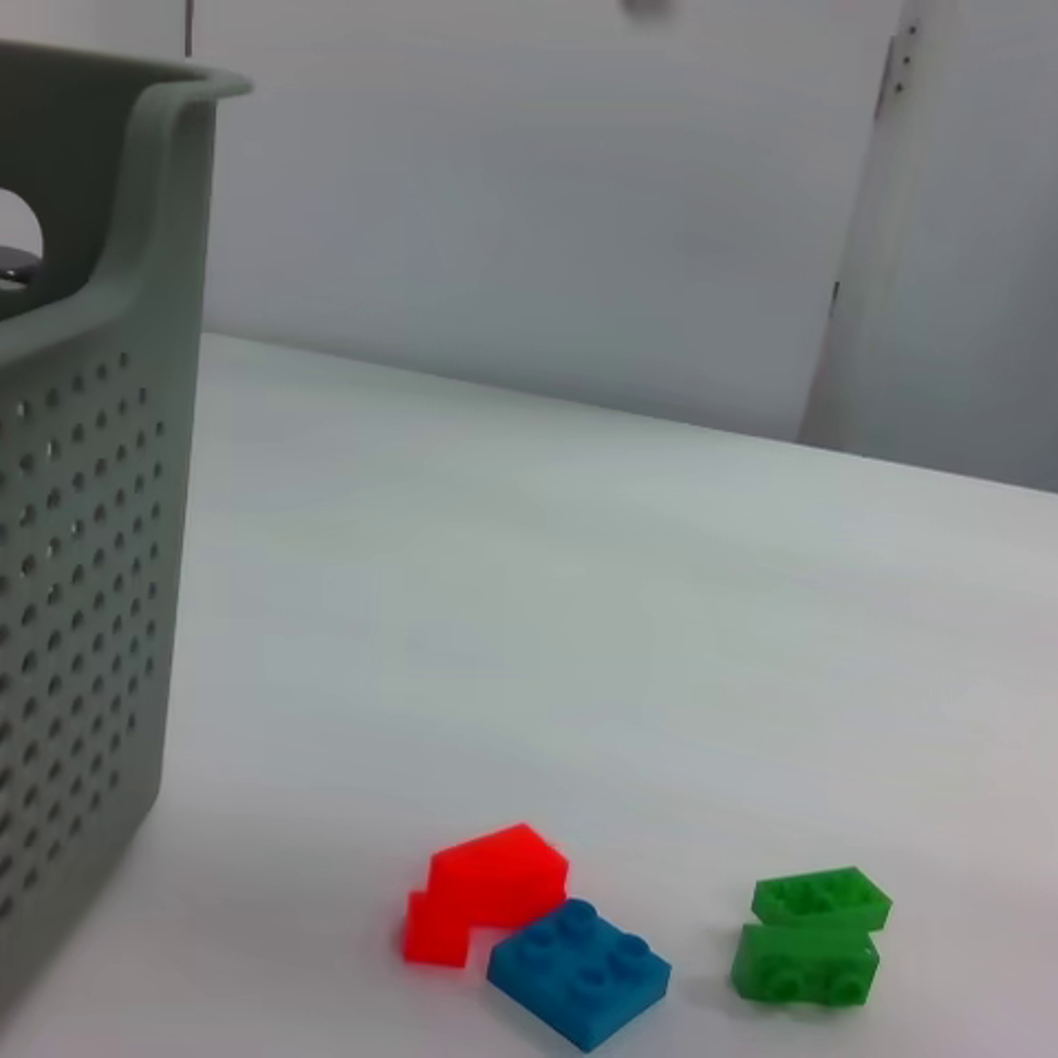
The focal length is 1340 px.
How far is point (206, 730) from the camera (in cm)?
41.8
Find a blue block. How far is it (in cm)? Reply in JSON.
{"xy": [576, 970], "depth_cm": 31.4}
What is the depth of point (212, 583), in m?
0.519
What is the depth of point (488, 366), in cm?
84.5
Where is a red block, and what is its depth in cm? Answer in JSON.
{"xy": [435, 935], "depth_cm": 32.5}
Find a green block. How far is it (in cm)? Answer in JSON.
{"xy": [827, 968], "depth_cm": 32.4}
